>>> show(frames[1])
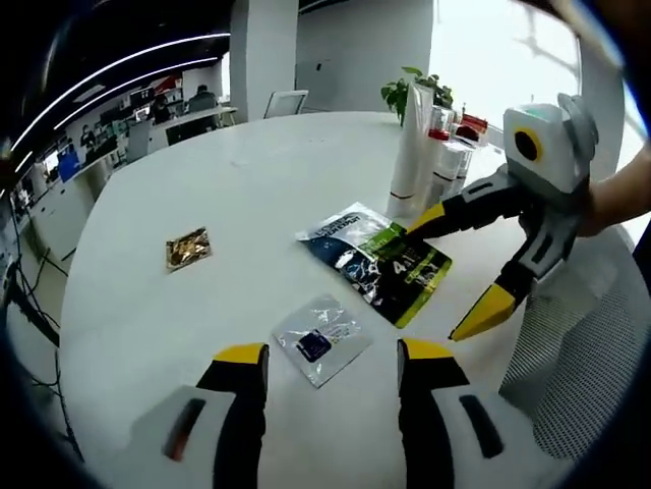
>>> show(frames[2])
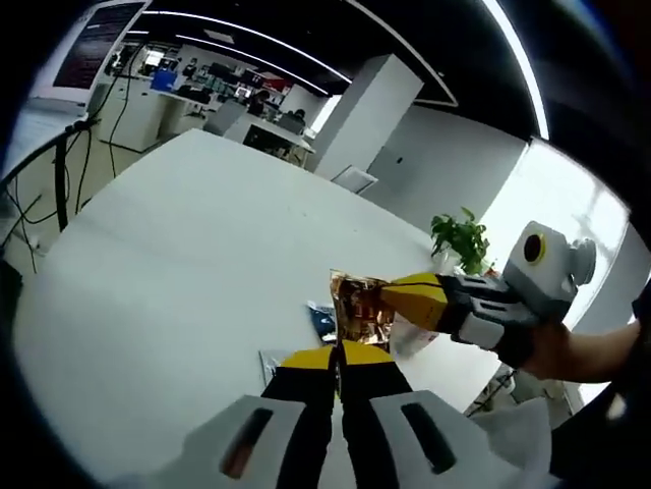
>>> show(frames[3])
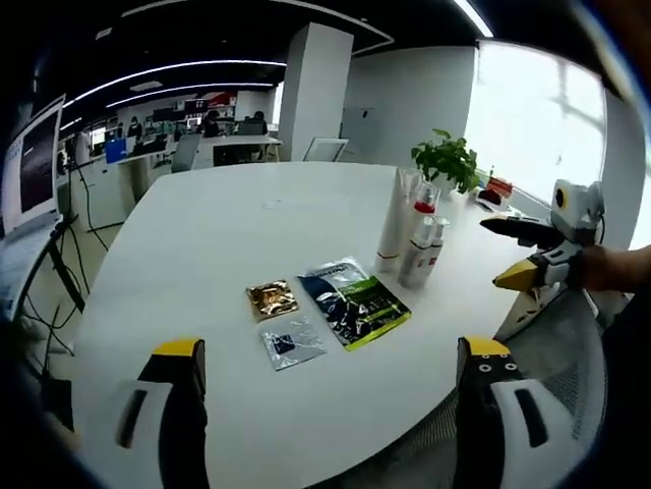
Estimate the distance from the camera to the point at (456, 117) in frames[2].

That's 2607 mm.

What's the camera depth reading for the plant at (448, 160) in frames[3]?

863 mm or so.

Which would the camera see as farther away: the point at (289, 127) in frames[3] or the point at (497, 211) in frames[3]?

The point at (289, 127) in frames[3] is the farther one.

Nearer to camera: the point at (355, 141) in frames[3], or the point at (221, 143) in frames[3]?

The point at (221, 143) in frames[3] is nearer the lens.

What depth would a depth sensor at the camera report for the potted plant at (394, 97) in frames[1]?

Depth: 842 mm.

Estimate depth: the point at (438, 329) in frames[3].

That's 276 mm.

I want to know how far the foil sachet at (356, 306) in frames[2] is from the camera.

That's 147 mm.

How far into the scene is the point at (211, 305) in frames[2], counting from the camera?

Depth: 227 mm.

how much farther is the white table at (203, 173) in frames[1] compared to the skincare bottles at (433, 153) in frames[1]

Around 157 mm deeper.

